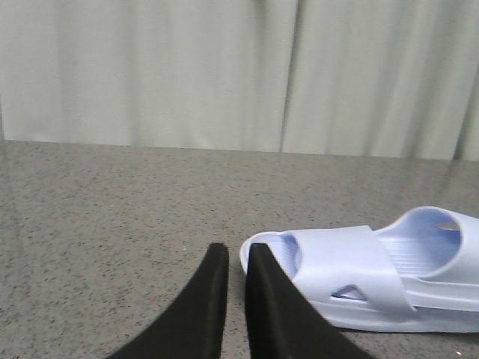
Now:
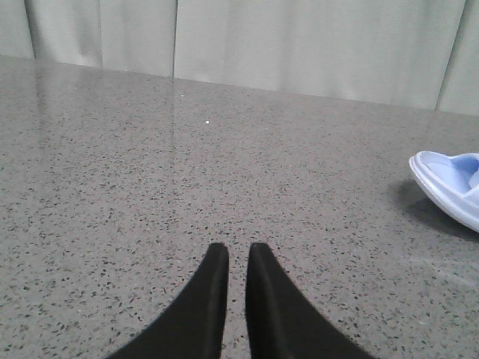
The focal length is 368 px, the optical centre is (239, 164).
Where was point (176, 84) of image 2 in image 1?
[5, 147]
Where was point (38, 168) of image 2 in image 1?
out of view
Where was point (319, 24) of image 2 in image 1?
[163, 78]
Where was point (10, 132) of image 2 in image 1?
out of view
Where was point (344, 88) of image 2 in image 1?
[197, 137]
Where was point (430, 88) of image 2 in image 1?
[273, 133]
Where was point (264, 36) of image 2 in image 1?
[106, 91]
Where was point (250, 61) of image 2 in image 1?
[94, 117]
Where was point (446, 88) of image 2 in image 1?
[286, 132]
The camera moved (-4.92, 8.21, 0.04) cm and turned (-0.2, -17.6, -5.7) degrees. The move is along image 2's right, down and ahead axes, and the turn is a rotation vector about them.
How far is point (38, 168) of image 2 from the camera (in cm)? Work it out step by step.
Match in image 1: out of view, so can't triangulate
Estimated depth ≈ 30.9 cm
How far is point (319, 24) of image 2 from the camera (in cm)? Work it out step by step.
Match in image 1: (163, 78)
Lens distortion: small
With the camera's turn undone = (163, 78) rotated by (0.2, 17.6, 5.7) degrees = (286, 76)
Disparity in y = 76 − 24 = 52 px
Pixels from centre = 76 − 164 = -88 px
Depth = (focal length × move down − pixels from centre × move ahead) ÷ disparity = (368 × 8.21 − (-88) × 0.04) ÷ 52 = (3021.28 − (-3.52)) ÷ 52 = 3024.8 ÷ 52 = 58.2 cm
